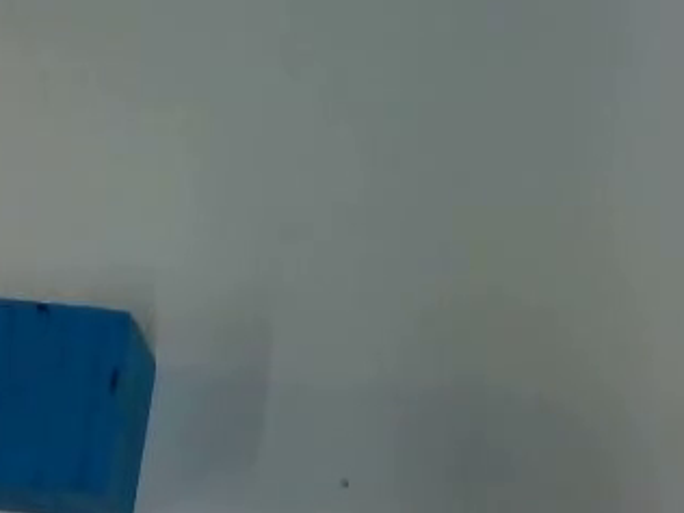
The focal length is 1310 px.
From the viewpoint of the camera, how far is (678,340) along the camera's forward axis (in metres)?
0.40

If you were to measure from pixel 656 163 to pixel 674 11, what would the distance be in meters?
0.06

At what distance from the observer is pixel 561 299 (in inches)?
15.97

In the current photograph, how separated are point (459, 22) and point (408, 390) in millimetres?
129

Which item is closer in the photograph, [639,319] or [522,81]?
[639,319]

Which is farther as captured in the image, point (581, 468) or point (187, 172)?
point (187, 172)

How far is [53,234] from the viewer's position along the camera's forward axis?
0.42 m

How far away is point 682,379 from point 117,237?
18.0 cm

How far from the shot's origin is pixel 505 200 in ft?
1.38

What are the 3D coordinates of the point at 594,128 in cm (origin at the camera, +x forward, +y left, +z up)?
(42.8, -8.1, 4.1)

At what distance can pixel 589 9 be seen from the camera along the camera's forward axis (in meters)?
0.44

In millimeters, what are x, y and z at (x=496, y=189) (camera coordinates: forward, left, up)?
(421, -49, 21)

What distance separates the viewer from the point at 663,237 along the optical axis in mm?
412

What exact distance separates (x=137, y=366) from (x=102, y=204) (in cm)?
7.4

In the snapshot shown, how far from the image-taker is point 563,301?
0.41 metres

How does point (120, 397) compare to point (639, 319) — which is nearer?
point (120, 397)

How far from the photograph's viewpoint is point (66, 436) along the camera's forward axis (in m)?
0.34

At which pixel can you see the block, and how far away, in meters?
[35,408], 0.345 meters
